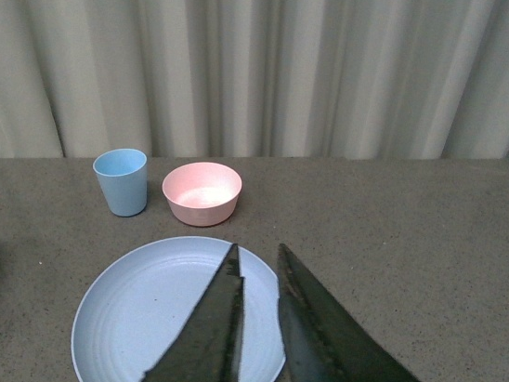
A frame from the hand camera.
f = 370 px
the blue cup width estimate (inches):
2.6
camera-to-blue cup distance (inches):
20.9
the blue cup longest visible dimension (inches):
4.0
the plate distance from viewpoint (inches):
16.1
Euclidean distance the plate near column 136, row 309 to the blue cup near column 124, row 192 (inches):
7.0
